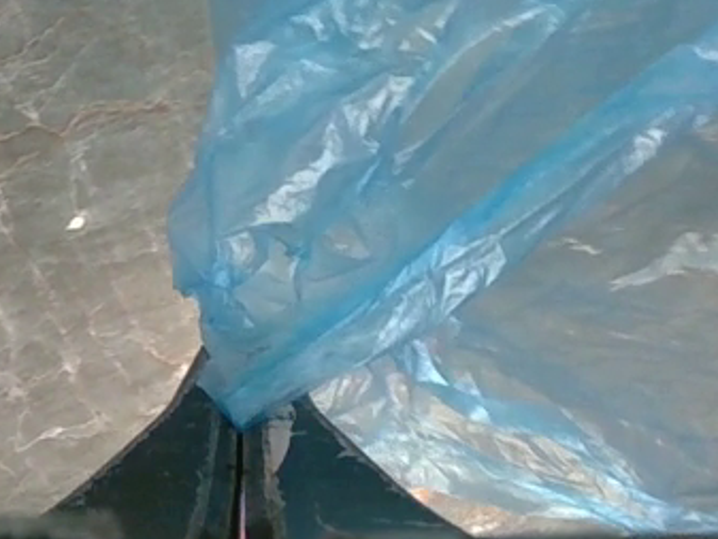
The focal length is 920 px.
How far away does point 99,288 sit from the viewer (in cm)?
26.3

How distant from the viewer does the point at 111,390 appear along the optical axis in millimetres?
274

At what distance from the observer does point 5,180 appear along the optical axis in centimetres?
24.2

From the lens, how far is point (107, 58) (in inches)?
9.65

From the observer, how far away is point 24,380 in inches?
10.25

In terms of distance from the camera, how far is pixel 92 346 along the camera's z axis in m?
0.267

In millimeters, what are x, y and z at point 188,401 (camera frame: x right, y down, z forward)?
(-21, 16, 110)

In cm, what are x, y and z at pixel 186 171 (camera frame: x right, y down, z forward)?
(-5.1, -2.9, 26.3)

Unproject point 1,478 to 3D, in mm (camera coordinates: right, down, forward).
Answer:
(-107, 62, 266)

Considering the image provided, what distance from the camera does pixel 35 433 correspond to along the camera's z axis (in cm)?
26.7

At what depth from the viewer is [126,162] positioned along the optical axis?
0.256 metres

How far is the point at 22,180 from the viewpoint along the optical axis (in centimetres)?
24.4
